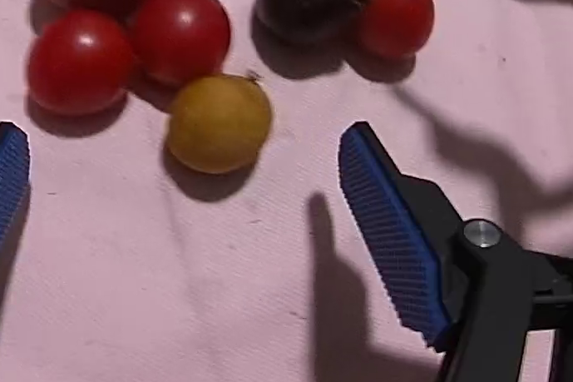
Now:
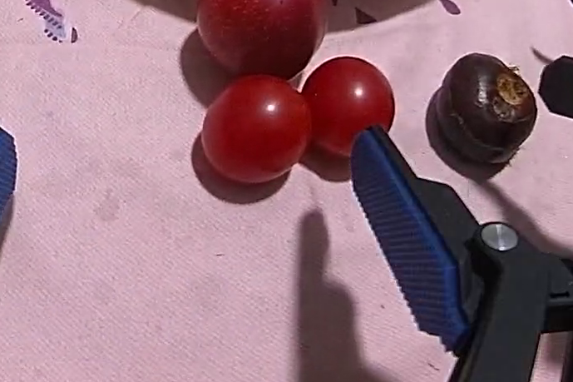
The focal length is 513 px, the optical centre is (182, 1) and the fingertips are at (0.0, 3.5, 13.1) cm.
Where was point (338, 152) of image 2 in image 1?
[169, 81]
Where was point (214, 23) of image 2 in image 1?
out of view
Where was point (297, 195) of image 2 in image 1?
[132, 128]
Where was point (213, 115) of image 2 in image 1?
[29, 52]
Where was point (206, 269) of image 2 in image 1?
[44, 209]
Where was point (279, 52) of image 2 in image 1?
out of view
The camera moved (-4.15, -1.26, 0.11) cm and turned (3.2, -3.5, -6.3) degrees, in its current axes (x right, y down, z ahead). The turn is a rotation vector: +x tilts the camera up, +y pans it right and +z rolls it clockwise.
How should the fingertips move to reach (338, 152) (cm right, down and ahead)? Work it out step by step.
In image 1: (169, 81)
Lens distortion: significant, but it mostly cancels in the depth
Corrected for the turn = (169, 81) rotated by (-3.2, 3.5, 6.3) degrees = (190, 110)
Shift in x = 190 − 338 = -148 px
Pixels from centre = 190 − 182 = 8 px
Depth = (focal length × move right − pixels from centre × move ahead) / shift = (513 × (-4.15) − 8 × 0.11) / (-148) = (-2128.95 − 0.88) / (-148) = -2129.83 / (-148) = 14.4 cm
Right of the camera ≈ 4.7 cm
Down from the camera ≈ 4.5 cm
Offset = (right, down, depth) − fingertips = (4.7, 4.5, 14.4) − (0.0, 3.5, 13.1) = (4.7, 1.0, 1.3) cm
Between the fingers? maybe
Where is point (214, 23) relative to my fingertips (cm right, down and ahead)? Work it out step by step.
In image 1: out of view, so can't triangulate
Depth ≈ 14.3 cm
Right of the camera = (x − centre x) × depth / focal length = (214 − 182) × 14.3 / 513 = 0.9 cm
Down from the camera = (y − centre y) × depth / focal length = (23 − 1) × 14.3 / 513 = 0.6 cm
Offset = (right, down, depth) − fingertips = (0.9, 0.6, 14.3) − (0.0, 3.5, 13.1) = (0.9, -2.9, 1.2) cm
Between the fingers? no
